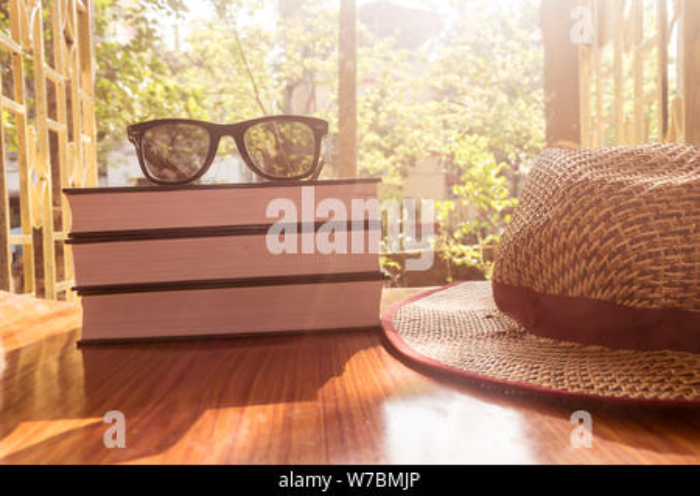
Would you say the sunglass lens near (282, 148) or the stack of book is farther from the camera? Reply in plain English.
Looking at the sunglass lens near (282, 148) and the stack of book, the one further back is the sunglass lens.
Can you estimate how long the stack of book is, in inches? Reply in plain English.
At full length, the stack of book measures close to 7.9 inches.
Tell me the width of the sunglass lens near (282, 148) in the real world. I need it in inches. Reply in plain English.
A grasp on the sunglass lens near (282, 148) requires a jaw opening of about 2.2 inches.
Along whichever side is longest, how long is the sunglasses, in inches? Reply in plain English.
Based on the photo, the length of the sunglasses is estimated at 5.6 inches.
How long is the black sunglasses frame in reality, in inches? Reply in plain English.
The estimated length of the black sunglasses frame is 5.6 inches.
